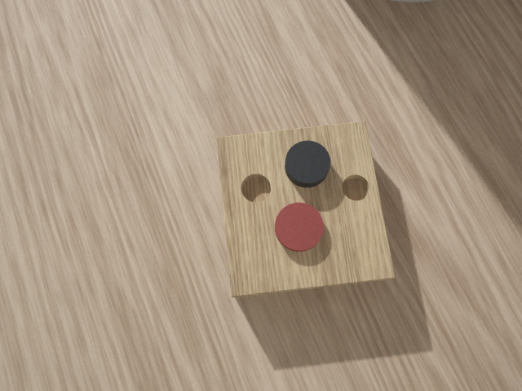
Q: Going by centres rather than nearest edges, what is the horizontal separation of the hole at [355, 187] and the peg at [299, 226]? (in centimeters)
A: 4.7 cm
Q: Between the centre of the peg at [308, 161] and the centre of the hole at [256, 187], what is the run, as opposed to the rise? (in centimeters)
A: 3.7 cm
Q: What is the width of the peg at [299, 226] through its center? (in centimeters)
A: 3.1 cm
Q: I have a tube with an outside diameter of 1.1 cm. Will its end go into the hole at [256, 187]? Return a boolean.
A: true
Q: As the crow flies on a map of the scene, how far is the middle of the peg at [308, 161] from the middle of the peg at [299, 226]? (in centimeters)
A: 4.2 cm
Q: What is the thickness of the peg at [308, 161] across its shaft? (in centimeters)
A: 2.9 cm
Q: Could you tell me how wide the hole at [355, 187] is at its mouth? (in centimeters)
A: 1.8 cm
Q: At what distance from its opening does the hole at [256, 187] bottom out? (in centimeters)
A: 0.8 cm
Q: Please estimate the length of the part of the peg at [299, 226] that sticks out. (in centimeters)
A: 0.6 cm
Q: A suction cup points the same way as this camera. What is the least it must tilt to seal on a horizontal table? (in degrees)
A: 14°
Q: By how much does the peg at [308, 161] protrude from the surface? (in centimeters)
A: 1.1 cm
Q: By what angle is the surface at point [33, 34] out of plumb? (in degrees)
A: 90°
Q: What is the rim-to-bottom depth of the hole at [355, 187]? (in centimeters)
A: 0.9 cm
